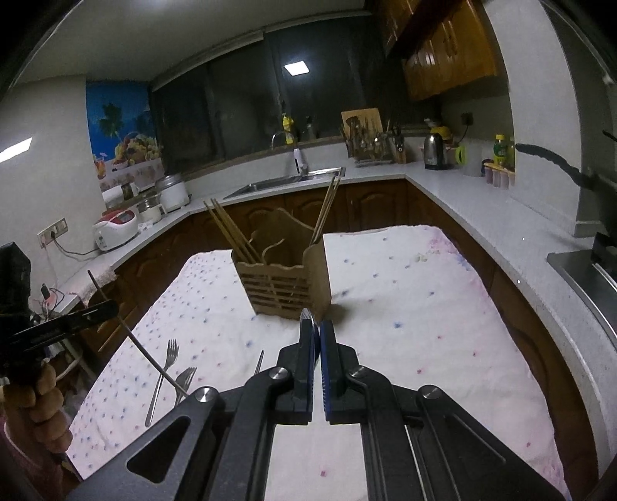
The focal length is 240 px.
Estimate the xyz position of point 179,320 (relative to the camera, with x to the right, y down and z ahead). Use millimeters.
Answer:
(-309, 131, 474)

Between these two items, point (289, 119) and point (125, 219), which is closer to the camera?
point (125, 219)

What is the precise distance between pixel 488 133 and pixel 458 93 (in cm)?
34.2

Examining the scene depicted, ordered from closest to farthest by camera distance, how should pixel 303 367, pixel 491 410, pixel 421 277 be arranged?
pixel 303 367 < pixel 491 410 < pixel 421 277

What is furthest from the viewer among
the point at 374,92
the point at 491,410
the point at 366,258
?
the point at 374,92

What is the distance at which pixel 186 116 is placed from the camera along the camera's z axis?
5.828 ft

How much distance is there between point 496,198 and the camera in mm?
642

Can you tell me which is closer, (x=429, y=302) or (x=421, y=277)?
(x=429, y=302)

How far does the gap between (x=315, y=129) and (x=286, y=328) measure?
1.800 meters

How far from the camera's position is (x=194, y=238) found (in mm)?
1536

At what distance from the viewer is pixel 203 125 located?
1819 millimetres

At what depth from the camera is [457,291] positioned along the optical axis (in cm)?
38.5

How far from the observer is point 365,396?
61 mm

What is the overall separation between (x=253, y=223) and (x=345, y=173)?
672mm

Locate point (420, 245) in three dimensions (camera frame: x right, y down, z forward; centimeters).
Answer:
(27.0, -4.6, 55.1)

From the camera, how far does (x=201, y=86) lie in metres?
1.622

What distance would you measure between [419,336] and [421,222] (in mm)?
878

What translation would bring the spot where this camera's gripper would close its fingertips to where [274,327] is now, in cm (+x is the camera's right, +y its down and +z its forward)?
(-7.0, 7.8, 28.1)

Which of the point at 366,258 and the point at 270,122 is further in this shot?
the point at 270,122

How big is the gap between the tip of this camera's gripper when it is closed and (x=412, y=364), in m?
0.233

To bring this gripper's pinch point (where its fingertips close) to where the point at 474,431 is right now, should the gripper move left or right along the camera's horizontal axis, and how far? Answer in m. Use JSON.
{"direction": "right", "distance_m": 0.042}

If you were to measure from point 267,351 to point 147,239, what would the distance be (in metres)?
1.185

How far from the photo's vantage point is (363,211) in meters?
1.356

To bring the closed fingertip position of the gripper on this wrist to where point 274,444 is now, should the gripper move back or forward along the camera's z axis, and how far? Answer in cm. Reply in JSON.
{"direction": "forward", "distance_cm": 9.3}

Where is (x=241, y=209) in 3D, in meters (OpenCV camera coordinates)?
(-0.460, -0.346, 1.446)

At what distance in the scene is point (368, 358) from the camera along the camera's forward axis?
31.6 cm

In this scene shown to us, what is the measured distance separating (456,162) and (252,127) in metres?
1.688
